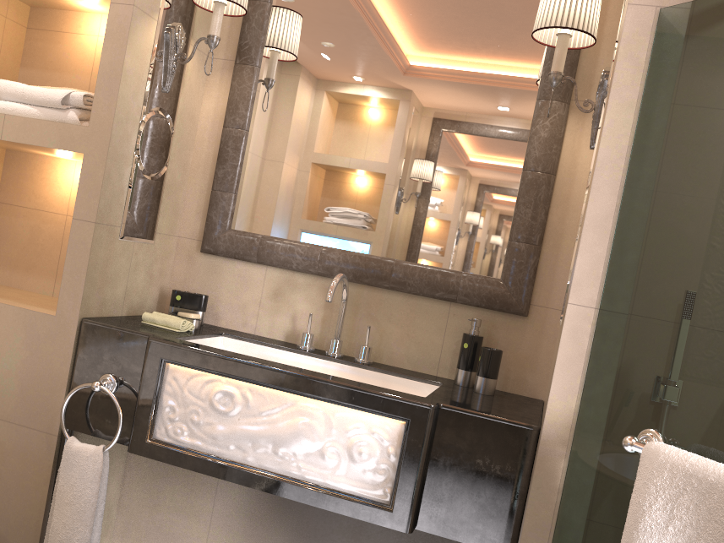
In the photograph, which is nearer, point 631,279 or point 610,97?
point 610,97

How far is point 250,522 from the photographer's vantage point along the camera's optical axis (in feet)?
8.06

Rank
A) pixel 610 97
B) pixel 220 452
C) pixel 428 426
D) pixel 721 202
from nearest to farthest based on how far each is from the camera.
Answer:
pixel 610 97 < pixel 428 426 < pixel 220 452 < pixel 721 202

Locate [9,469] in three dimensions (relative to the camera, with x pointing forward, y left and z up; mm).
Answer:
(2212, 1061, -598)

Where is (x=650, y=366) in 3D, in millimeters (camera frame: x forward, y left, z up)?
(3742, -1425, -468)

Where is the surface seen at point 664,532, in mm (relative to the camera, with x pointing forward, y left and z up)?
(1255, -502, -434)

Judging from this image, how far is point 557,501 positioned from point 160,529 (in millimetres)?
1512

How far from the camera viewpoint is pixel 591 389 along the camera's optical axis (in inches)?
138

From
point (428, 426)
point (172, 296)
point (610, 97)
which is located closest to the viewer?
point (610, 97)

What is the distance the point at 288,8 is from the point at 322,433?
1453 millimetres

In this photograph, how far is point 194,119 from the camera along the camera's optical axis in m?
2.61

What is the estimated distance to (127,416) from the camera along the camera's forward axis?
6.96 feet

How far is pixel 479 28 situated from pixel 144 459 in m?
1.82

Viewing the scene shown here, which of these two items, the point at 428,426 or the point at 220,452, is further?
the point at 220,452

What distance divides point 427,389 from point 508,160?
2.47 feet

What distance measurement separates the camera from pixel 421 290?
2388 mm

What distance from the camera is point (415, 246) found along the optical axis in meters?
2.41

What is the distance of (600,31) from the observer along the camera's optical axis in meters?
2.31

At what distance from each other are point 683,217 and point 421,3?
2.14 metres

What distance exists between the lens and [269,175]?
2548 millimetres

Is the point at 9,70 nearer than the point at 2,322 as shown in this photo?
No

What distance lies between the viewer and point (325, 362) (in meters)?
2.36

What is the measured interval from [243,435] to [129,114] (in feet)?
3.33
